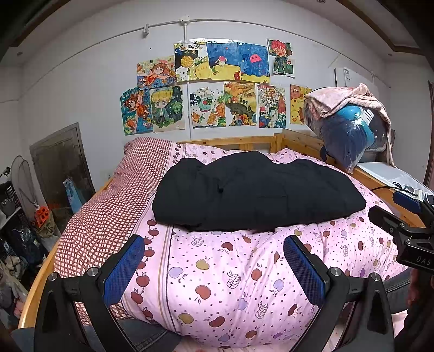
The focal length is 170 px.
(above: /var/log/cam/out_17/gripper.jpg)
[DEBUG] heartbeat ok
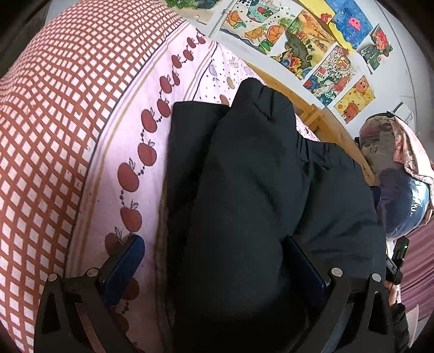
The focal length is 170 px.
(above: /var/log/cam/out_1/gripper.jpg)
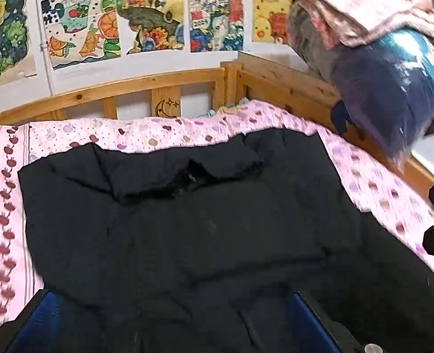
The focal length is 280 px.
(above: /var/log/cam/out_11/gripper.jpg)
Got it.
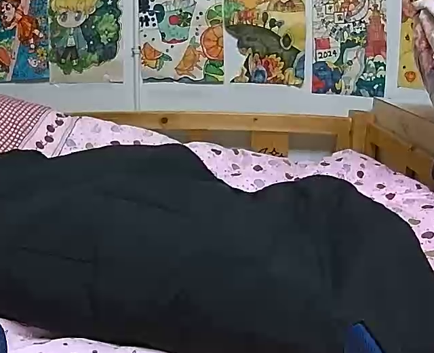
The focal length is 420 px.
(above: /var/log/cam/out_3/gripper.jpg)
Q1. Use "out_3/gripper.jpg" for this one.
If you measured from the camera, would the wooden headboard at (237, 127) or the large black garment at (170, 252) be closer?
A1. large black garment

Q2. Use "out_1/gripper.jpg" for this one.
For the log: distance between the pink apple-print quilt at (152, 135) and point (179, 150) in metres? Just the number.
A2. 0.026

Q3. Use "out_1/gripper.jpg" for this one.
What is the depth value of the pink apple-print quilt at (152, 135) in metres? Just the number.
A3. 0.123

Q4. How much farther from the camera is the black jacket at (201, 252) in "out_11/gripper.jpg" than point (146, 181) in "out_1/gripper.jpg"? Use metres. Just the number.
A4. 0.148

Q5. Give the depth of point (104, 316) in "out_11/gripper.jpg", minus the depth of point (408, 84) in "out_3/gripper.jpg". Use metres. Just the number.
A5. -1.069

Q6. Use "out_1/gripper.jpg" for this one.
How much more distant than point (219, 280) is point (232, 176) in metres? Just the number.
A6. 0.023

